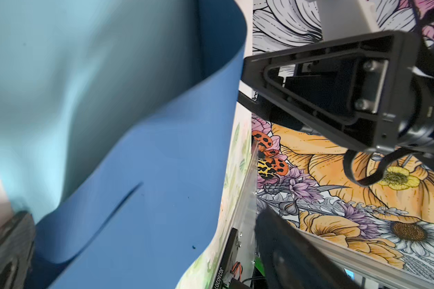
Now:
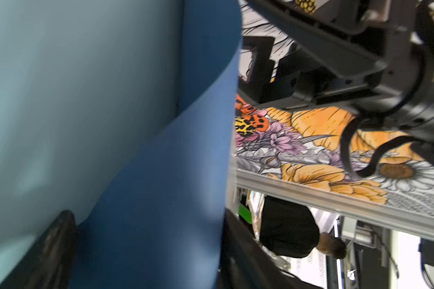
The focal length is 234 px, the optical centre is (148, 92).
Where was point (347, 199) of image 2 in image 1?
[364, 258]
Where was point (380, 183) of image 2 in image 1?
[395, 244]
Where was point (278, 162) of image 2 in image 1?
[296, 209]
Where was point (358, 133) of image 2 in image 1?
[370, 186]
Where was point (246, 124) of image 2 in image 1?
[267, 167]
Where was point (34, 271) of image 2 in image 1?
on the gripper
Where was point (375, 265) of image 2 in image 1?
out of view
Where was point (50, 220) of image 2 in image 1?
moved
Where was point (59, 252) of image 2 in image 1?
on the gripper
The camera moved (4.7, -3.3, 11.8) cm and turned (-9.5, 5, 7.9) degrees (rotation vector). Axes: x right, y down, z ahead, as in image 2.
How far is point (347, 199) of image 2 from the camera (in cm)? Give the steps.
In image 1: (364, 258)
Lens distortion: small, but non-square pixels can throw off triangulation
Estimated depth ≈ 57.2 cm
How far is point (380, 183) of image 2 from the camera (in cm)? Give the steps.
In image 1: (395, 244)
Lens distortion: small, but non-square pixels can throw off triangulation
Estimated depth ≈ 49.9 cm
